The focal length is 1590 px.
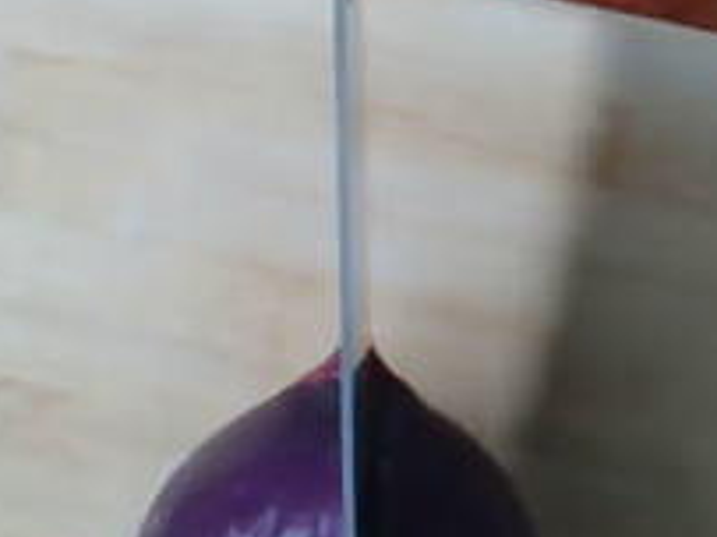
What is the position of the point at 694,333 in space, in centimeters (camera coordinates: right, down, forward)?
(7.8, 1.5, 37.1)

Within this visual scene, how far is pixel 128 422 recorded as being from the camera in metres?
0.393

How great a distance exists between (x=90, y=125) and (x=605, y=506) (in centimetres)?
15.3

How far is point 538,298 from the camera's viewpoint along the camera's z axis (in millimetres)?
374

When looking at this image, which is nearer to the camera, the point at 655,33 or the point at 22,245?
the point at 655,33

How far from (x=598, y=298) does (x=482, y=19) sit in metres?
0.070

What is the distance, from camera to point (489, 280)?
1.230 feet

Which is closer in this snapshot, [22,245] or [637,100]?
[637,100]

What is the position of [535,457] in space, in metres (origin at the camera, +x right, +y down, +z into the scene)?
(0.042, 0.045, 0.381)

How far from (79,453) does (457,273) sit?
10.5 cm

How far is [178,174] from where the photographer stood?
381 millimetres

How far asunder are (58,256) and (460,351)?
0.100 metres

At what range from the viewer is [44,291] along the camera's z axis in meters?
0.390

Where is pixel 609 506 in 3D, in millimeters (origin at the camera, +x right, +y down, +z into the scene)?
(60, 57, 380)

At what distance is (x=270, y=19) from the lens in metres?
0.371

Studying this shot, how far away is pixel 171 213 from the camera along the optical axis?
38.2 centimetres

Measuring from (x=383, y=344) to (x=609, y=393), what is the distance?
5.5 cm

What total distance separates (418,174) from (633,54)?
5.7 centimetres

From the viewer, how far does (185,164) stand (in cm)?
38.0

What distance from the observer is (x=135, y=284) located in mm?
387
